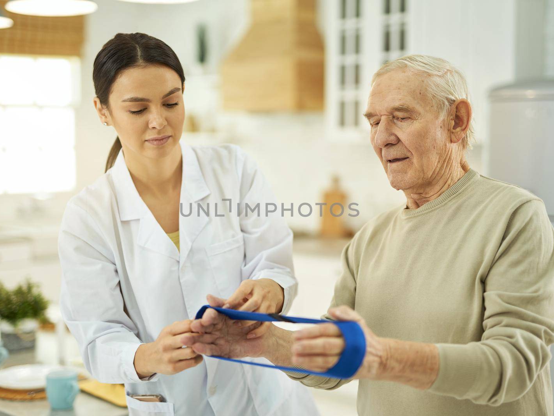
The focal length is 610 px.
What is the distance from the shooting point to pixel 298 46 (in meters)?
4.18

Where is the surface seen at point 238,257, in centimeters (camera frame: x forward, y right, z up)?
(152, -10, -12)

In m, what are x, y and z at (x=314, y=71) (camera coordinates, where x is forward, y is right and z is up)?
(4.29, 0.27, 0.96)

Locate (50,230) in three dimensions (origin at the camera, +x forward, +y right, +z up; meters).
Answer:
(4.61, -1.73, -0.17)

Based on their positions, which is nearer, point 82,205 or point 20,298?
point 82,205

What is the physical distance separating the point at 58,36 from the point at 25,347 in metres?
3.11

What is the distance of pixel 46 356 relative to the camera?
86.6 inches

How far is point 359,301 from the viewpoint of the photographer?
1331 millimetres

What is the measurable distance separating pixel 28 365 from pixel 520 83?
2.53 metres

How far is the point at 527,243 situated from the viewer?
41.9 inches

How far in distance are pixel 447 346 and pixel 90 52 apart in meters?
4.45

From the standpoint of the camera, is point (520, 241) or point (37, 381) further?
point (37, 381)

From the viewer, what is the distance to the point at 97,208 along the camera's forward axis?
1405 millimetres

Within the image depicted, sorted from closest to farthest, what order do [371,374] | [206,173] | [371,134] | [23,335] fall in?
[371,374], [371,134], [206,173], [23,335]

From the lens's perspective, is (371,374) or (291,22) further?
(291,22)

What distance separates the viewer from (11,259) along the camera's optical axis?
14.0 ft

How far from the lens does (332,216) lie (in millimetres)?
4369

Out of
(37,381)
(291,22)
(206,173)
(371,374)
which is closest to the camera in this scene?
(371,374)

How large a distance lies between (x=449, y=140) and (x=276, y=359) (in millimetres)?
582

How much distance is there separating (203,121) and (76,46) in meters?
1.18

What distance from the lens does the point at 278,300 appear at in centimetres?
140

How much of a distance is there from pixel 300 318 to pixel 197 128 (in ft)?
13.9

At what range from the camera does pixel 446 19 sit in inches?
138
